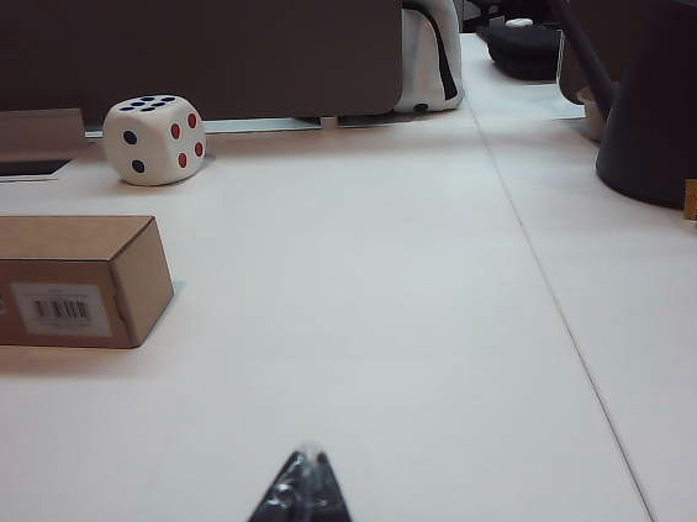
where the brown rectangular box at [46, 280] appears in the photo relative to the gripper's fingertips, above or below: above
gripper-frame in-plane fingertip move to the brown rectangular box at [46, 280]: left 0.193 m, down 0.127 m
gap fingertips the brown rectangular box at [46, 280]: 0.319 m
